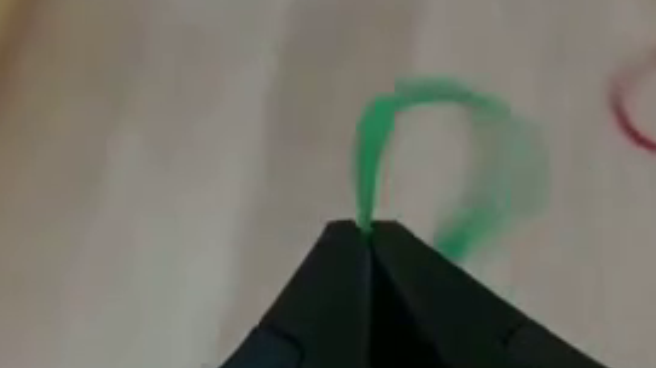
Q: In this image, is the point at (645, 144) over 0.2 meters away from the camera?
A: Yep.
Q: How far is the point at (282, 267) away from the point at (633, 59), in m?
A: 0.149
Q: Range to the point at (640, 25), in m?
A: 0.292
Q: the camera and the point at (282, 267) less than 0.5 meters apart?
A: Yep.
